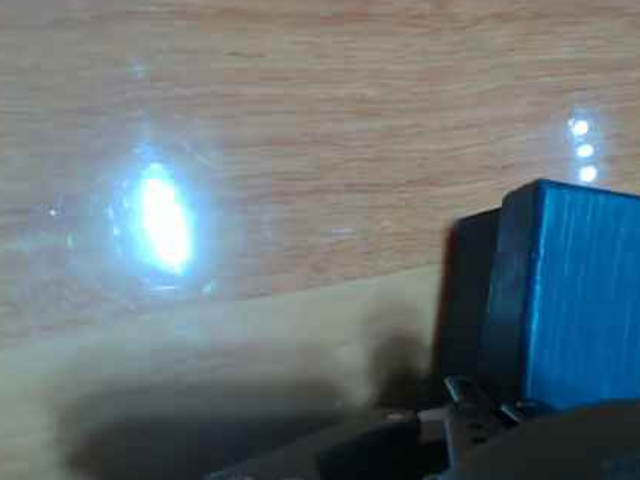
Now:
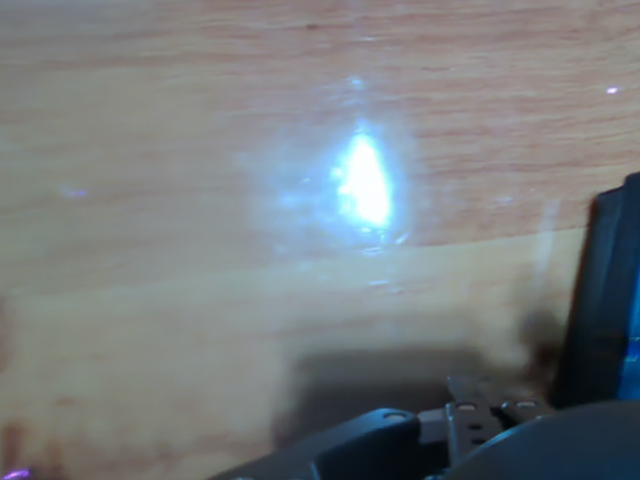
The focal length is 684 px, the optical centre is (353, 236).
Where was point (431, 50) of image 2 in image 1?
[239, 30]
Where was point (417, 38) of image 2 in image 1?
[219, 13]
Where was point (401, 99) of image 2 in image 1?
[199, 95]
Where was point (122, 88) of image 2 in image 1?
out of view
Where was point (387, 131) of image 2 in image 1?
[183, 138]
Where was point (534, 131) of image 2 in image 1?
[378, 140]
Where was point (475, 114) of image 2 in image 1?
[302, 118]
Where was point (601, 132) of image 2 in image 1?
[457, 143]
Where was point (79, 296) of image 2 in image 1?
out of view
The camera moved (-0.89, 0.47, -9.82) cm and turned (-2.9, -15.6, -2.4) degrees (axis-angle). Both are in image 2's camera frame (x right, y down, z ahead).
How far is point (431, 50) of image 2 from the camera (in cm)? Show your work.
Same point in image 1: (239, 30)
Lens distortion: small
Corrected for the turn = (239, 30) rotated by (2.9, 15.6, 2.4) degrees = (436, -8)
Disparity in y = -8 - 50 = -58 px
Pixels from centre = -8 - 236 = -244 px
Depth = (focal length * move down - pixels from centre * move ahead) / disparity = (684 * 0.47 - (-244) * (-9.82)) / (-58) = (321.48 - 2396.08) / (-58) = -2074.6 / (-58) = 35.8 cm
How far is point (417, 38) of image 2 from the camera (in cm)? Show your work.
Same point in image 1: (219, 13)
Lens distortion: small
Corrected for the turn = (219, 13) rotated by (2.9, 15.6, 2.4) degrees = (417, -24)
Disparity in y = -24 - 38 = -62 px
Pixels from centre = -24 - 236 = -260 px
Depth = (focal length * move down - pixels from centre * move ahead) / disparity = (684 * 0.47 - (-260) * (-9.82)) / (-62) = (321.48 - 2553.2) / (-62) = -2231.72 / (-62) = 36.0 cm
